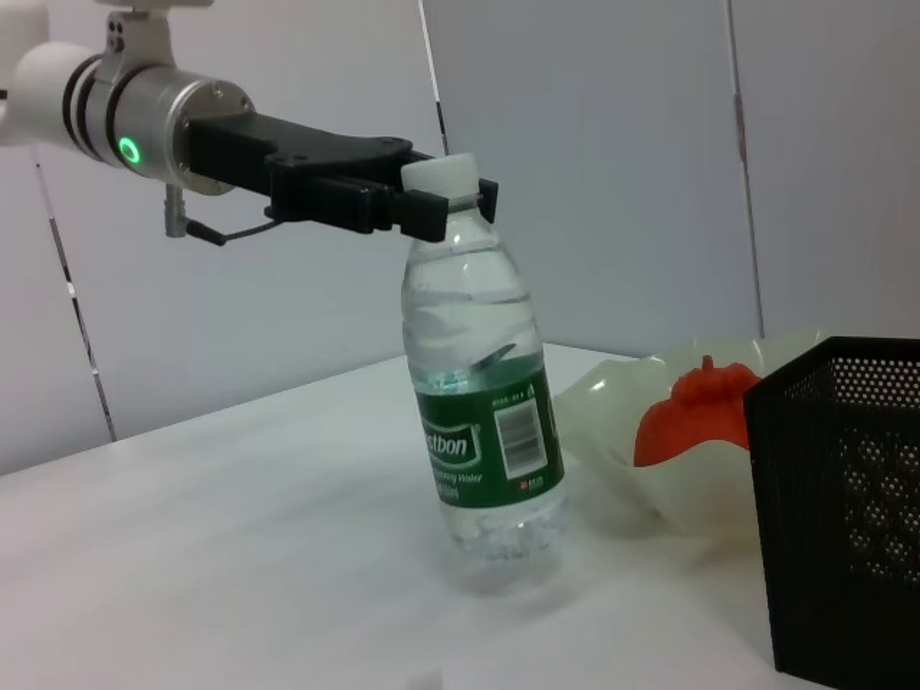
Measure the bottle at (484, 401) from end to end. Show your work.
Actual size ≈ 18.4 cm
Edges: (436, 160), (516, 559)
Size in the image = √((516 − 436)² + (559 − 160)²) = 407 px
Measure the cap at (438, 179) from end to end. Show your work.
Actual size ≈ 3.2 cm
Edges: (403, 186), (477, 173)
Size in the image = √((477 − 403)² + (186 − 173)²) = 75 px
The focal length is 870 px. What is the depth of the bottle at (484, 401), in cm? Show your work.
Distance = focal length × actual size ÷ size in the image = 870 × 18.4 ÷ 407 = 39.3 cm
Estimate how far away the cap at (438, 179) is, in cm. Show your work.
Distance = focal length × actual size ÷ size in the image = 870 × 3.2 ÷ 75 = 37.1 cm
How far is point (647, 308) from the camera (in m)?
0.764
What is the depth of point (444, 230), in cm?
35.7
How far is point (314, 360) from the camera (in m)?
0.936
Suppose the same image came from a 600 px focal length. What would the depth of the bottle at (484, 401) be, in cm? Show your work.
Distance = focal length × actual size ÷ size in the image = 600 × 18.4 ÷ 407 = 27.1 cm
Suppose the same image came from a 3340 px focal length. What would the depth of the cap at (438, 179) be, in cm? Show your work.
Distance = focal length × actual size ÷ size in the image = 3340 × 3.2 ÷ 75 = 142.5 cm
